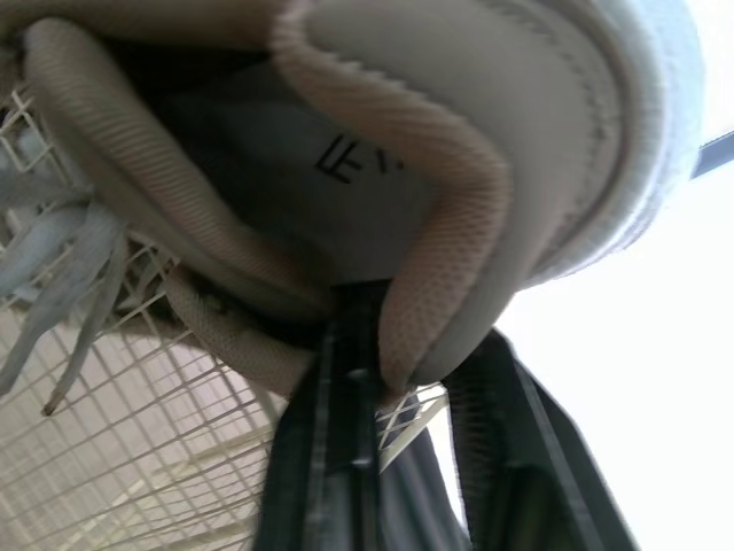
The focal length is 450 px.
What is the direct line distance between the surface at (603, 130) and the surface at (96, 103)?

The distance of the surface at (603, 130) from the surface at (96, 103) is about 3.1 inches.

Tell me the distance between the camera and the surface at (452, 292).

The camera is separated from the surface at (452, 292) by 2.4 inches.

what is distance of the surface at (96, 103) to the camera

The distance between the lens and the surface at (96, 103) is 2.7 inches.

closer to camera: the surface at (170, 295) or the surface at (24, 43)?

From the camera's viewpoint, the closer of the surface at (170, 295) and the surface at (24, 43) is the surface at (24, 43).

